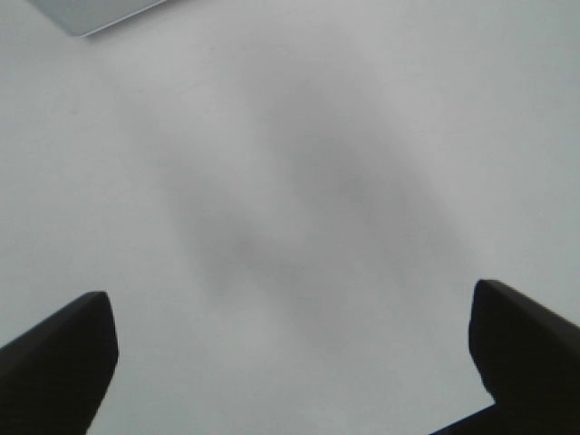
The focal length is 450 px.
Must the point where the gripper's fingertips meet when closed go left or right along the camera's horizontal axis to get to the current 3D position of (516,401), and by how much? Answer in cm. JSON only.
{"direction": "right", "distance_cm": 5.1}

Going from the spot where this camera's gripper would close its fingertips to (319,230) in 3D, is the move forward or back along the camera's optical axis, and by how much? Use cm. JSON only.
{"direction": "forward", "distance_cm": 17.8}

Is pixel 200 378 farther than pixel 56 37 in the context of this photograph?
No

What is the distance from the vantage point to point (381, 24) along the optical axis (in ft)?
1.023

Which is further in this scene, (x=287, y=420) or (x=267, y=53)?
(x=267, y=53)

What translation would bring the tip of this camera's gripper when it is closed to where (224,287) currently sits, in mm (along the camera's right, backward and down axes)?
(-42, -174, 28)

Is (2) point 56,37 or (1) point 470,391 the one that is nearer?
(1) point 470,391

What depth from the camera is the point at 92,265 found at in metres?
0.298

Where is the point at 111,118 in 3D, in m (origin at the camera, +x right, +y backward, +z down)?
(-0.121, -0.308, -0.054)

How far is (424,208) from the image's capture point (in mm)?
299

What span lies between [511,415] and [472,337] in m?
0.021

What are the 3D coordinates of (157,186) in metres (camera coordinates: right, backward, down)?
(-0.089, -0.303, -0.008)

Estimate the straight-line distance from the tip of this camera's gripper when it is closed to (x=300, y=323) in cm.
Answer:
17.9

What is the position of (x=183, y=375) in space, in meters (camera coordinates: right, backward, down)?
(-0.067, -0.289, 0.114)

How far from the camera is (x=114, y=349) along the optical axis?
0.395 ft

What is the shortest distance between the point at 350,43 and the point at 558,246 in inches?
7.66

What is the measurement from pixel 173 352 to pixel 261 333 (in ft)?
0.190

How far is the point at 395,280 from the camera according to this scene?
0.295 m

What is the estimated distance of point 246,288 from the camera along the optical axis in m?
0.295

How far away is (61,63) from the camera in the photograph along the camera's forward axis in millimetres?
312

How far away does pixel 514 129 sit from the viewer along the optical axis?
1.002 feet

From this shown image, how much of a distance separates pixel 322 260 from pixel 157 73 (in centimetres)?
17.1

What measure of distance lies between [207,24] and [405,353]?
0.258m

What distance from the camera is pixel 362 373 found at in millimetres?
289

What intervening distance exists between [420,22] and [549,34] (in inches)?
3.52
